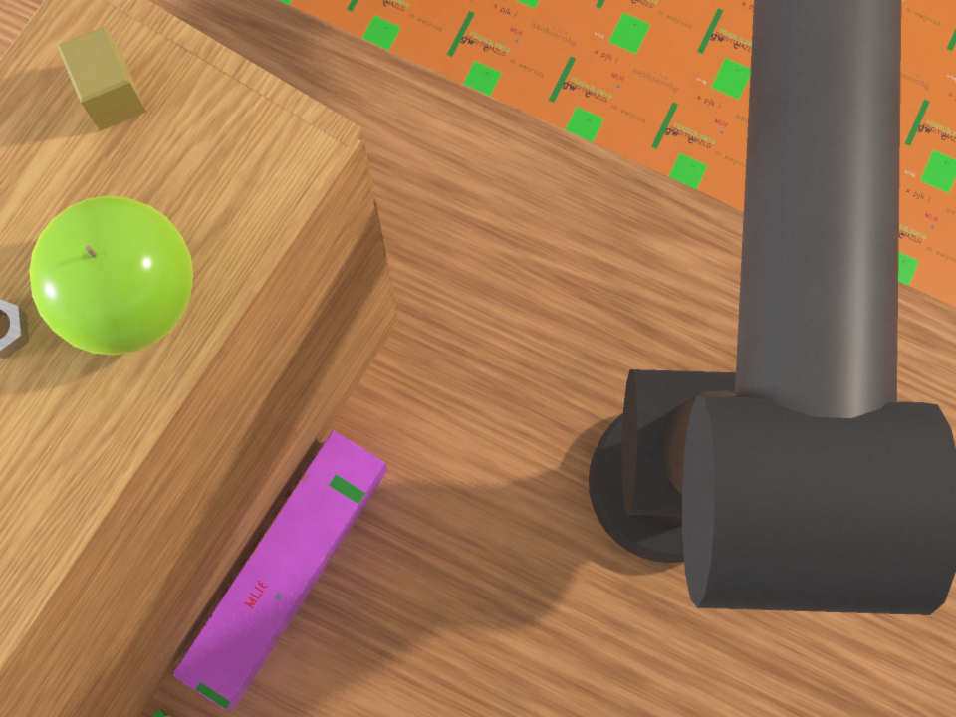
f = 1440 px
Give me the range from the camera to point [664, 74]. Depth: 207.2cm.
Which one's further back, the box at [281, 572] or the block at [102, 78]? The box, it's more distant.
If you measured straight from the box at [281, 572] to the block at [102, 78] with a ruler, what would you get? My estimate is 44.2cm.
